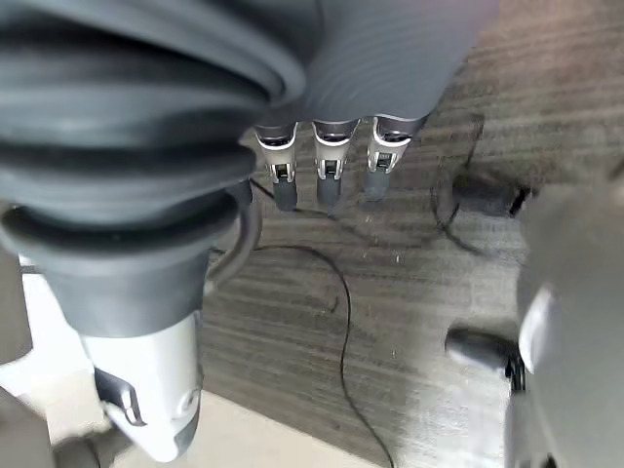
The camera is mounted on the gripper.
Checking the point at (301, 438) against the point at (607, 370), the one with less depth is the point at (607, 370).
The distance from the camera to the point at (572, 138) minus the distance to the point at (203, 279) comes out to 406 mm.
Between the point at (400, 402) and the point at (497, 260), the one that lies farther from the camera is the point at (400, 402).
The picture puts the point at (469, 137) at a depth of 540 mm.
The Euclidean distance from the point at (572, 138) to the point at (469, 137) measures 143 mm.
